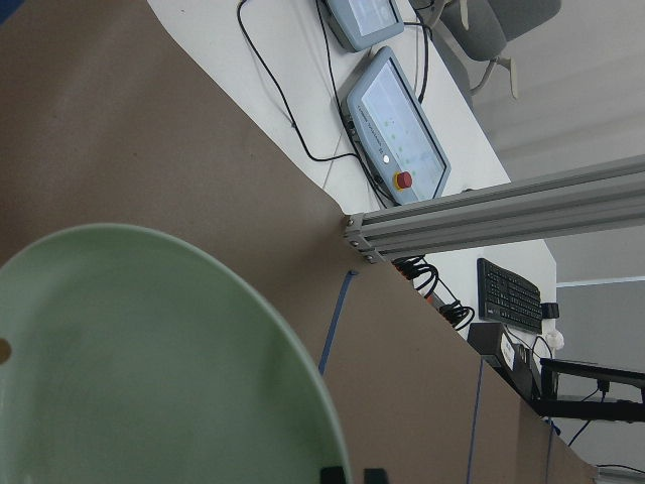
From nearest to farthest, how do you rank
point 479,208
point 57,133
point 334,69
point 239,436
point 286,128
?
point 239,436 < point 57,133 < point 479,208 < point 286,128 < point 334,69

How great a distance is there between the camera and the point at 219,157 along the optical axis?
449 millimetres

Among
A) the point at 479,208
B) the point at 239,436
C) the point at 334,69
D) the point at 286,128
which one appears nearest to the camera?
the point at 239,436

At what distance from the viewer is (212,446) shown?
7.58 inches

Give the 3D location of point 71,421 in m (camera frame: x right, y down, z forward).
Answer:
(-0.123, 0.076, 0.205)

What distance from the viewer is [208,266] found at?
0.191 meters

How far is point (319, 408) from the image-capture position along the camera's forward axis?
0.185m

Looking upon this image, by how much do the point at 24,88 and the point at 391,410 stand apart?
1.619 ft

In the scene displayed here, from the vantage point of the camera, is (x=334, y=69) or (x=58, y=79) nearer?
(x=58, y=79)

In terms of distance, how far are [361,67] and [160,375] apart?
0.716 metres

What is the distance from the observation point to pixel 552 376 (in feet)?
3.222

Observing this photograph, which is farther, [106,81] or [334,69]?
[334,69]

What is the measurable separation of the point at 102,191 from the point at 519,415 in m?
0.819

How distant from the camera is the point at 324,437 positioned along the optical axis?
185 millimetres

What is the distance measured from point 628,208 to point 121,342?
38.9 cm

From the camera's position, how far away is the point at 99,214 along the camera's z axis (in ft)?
1.171

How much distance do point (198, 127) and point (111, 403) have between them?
0.292 meters

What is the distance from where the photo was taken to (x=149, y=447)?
0.644 feet

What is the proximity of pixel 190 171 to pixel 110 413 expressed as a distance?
0.855 ft

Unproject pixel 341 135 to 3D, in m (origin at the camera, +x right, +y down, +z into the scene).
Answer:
(-0.035, -0.162, 0.756)

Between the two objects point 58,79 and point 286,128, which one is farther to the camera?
point 286,128

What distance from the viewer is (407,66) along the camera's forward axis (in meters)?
0.908

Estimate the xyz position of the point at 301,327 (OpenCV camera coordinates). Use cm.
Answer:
(-6.4, 8.8, 50.7)
